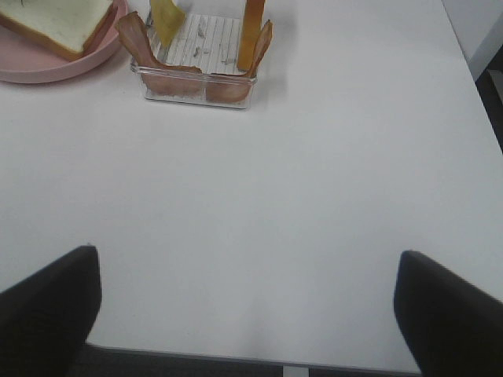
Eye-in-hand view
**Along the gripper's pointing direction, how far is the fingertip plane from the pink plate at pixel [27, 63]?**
0.370 m

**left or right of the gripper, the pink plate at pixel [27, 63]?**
Left

